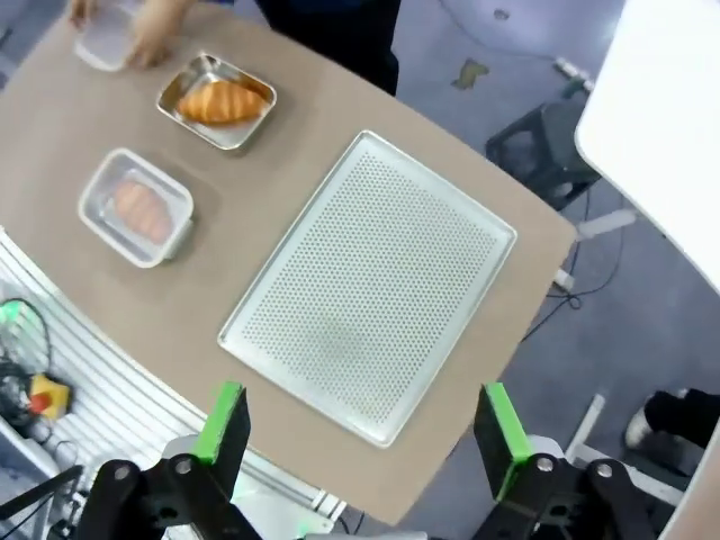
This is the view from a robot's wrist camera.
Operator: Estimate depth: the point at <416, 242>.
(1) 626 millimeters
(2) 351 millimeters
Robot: 1
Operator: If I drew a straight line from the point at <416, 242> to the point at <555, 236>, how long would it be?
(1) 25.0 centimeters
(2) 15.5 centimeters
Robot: 1
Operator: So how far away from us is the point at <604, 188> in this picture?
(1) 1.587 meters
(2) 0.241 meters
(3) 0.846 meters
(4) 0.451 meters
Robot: 1
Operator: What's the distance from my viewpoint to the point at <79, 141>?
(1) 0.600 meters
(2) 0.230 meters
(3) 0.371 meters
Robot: 1
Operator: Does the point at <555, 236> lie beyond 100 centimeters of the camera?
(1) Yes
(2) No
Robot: 2
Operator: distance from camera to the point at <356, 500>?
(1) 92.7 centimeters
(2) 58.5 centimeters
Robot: 2
